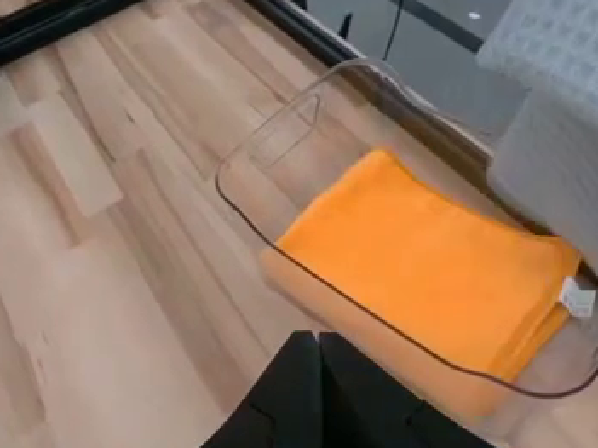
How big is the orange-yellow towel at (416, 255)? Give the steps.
Real span ≈ 20.2 cm
Edge pixels: (312, 203), (559, 327)
Span in the image = √((559 − 312)² + (327 − 203)²) = 276 px
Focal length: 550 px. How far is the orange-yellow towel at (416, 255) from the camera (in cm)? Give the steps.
Distance = focal length × real span ÷ span in the image = 550 × 20.2 ÷ 276 = 40.3 cm
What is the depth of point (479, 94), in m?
1.717
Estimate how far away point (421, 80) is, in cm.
179.0
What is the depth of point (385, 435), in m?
0.067
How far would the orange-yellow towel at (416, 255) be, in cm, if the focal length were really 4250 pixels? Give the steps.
Distance = focal length × real span ÷ span in the image = 4250 × 20.2 ÷ 276 = 311.1 cm
